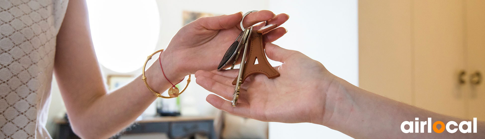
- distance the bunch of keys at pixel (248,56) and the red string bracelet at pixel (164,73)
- Estimated: 118mm.
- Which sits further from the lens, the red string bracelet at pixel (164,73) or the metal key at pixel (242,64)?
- The red string bracelet sits farther back.
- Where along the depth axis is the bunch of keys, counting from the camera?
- Looks like 342mm.
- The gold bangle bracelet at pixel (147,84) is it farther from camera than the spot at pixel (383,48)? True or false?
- False.
